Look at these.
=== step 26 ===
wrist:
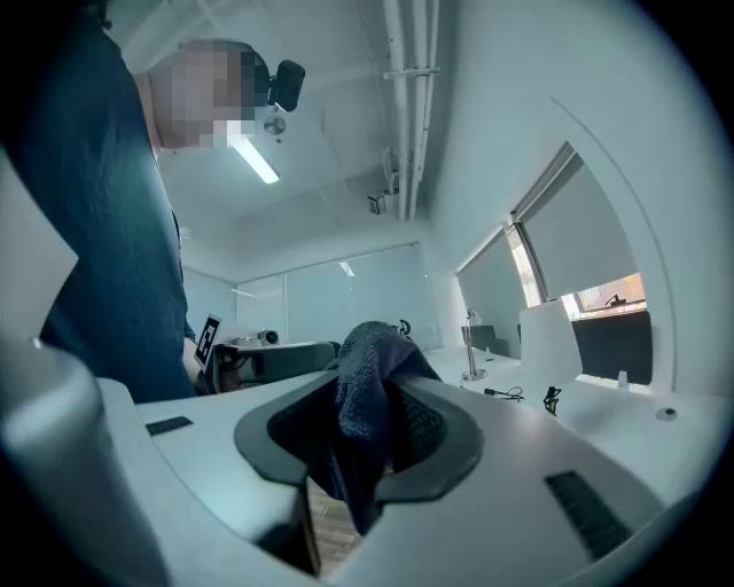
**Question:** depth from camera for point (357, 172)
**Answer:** 263cm.

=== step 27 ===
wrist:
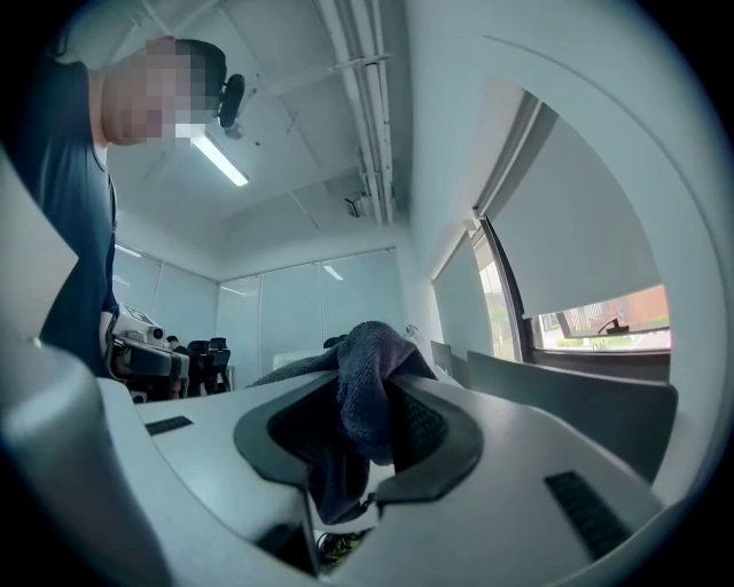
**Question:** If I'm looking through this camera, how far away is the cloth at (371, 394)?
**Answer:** 8cm.

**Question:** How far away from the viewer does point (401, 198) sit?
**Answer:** 270cm.

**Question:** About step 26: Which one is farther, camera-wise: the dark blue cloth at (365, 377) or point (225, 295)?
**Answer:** Point (225, 295).

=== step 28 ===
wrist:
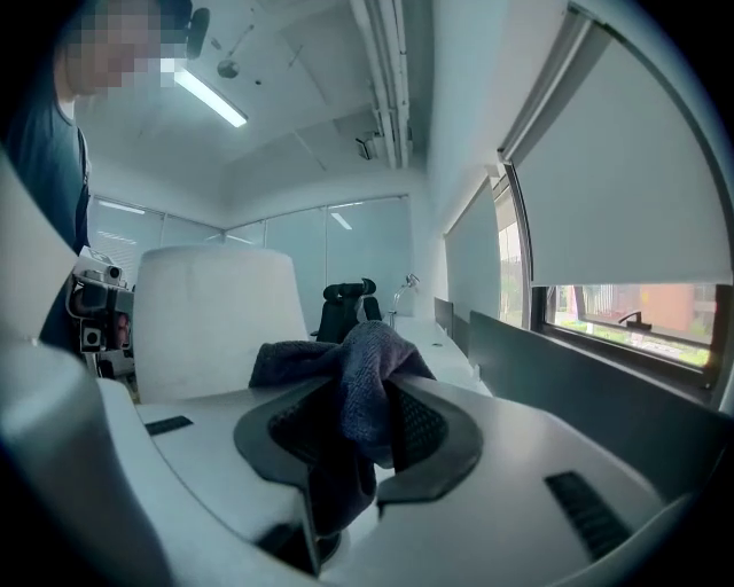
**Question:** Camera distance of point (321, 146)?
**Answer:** 233cm.

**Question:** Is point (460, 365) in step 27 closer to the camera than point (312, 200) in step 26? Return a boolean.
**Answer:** True

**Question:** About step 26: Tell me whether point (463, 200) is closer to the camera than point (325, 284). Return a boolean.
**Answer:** True

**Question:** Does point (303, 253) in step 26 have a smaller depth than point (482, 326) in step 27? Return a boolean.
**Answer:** False

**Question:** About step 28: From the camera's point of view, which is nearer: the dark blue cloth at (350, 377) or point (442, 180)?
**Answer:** The dark blue cloth at (350, 377).

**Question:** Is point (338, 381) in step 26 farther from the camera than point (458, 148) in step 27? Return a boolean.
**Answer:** False

